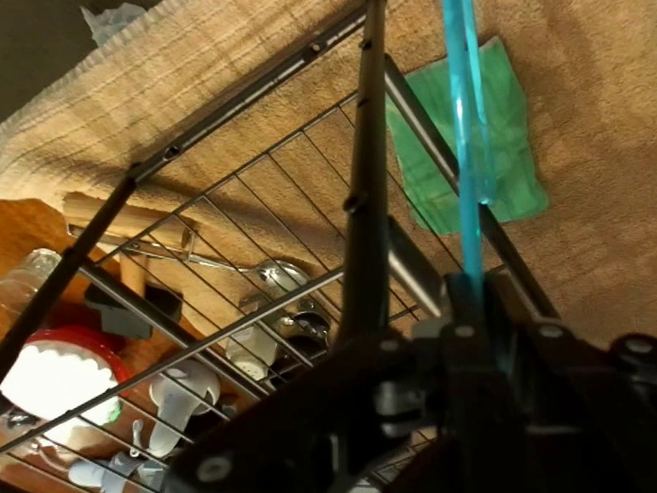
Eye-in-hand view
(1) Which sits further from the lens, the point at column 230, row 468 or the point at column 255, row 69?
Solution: My answer is the point at column 255, row 69.
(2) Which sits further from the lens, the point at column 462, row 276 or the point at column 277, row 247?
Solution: My answer is the point at column 277, row 247.
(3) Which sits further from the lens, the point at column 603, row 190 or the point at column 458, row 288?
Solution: My answer is the point at column 603, row 190.
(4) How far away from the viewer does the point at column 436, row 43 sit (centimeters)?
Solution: Around 43.9 cm.
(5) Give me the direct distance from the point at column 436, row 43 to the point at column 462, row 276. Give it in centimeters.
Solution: It's about 33.5 cm.
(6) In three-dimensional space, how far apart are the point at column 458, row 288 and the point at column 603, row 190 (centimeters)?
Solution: About 44.3 cm.
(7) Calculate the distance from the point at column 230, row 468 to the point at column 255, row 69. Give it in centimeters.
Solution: Around 43.4 cm, point to point.
